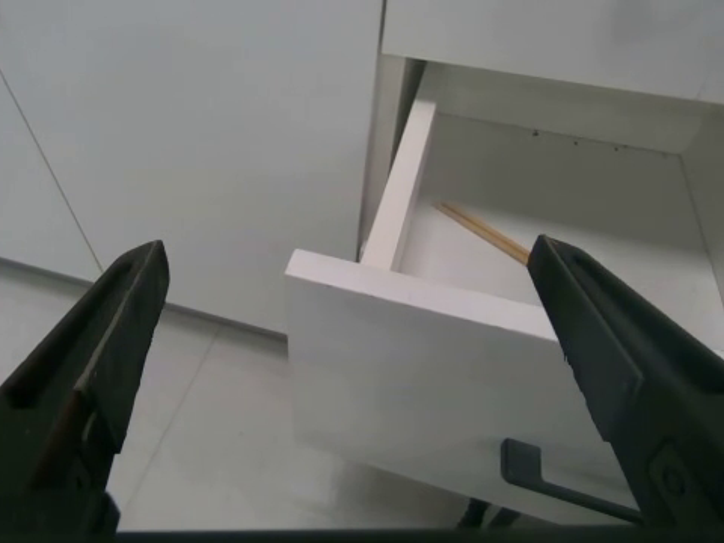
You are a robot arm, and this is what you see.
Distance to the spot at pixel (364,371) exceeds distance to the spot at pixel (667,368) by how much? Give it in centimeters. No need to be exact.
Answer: about 19 cm
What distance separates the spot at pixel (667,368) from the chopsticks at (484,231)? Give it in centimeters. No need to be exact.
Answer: about 42 cm
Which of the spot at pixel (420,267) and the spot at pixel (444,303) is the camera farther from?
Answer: the spot at pixel (420,267)
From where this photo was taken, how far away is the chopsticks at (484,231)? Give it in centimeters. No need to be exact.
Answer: about 50 cm
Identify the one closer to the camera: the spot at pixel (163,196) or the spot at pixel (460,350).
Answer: the spot at pixel (460,350)
